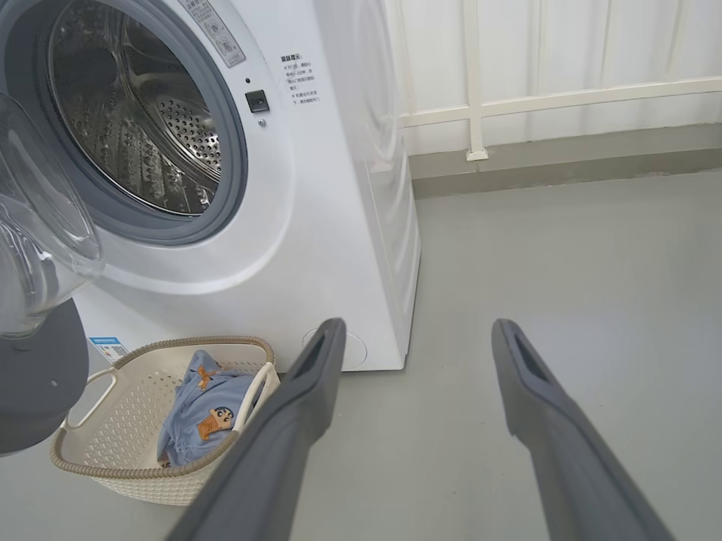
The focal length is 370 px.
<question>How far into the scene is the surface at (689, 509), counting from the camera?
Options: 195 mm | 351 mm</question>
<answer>351 mm</answer>
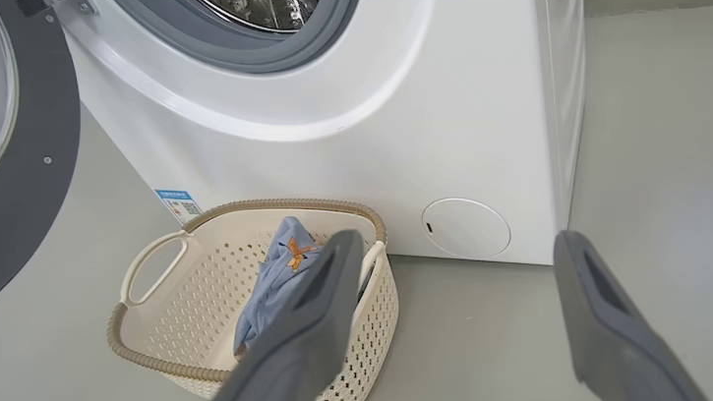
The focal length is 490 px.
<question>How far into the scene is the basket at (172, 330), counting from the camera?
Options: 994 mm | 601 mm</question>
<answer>601 mm</answer>
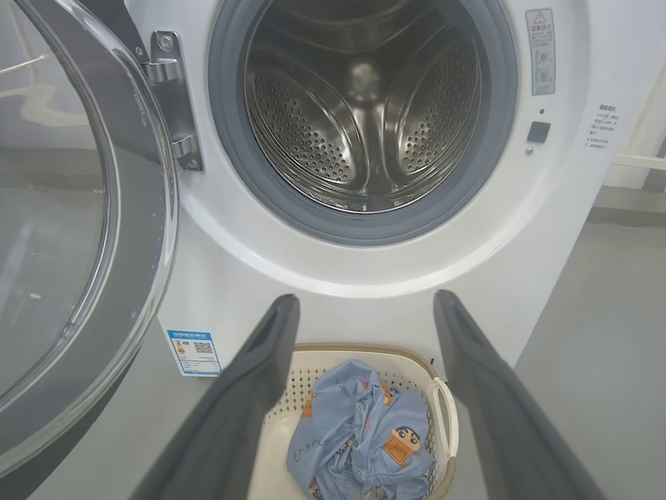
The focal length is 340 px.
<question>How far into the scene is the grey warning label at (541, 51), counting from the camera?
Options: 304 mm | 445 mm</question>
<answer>304 mm</answer>
